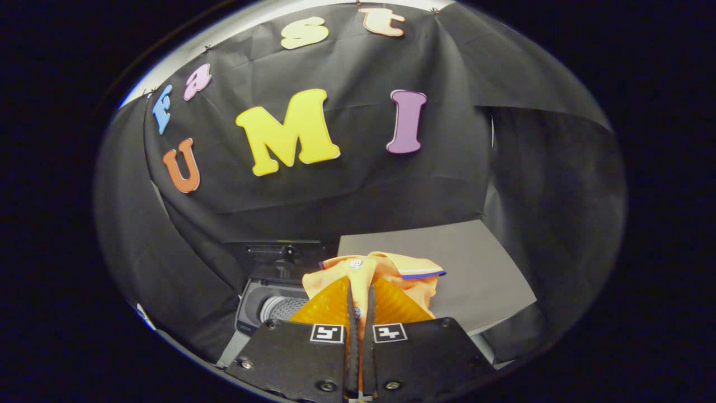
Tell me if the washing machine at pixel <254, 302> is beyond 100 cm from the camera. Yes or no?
no
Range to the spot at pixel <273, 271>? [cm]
49.2
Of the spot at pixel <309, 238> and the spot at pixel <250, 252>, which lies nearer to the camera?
spot at pixel <250, 252>
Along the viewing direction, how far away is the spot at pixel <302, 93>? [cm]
47.9
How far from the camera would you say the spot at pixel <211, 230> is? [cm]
73.8
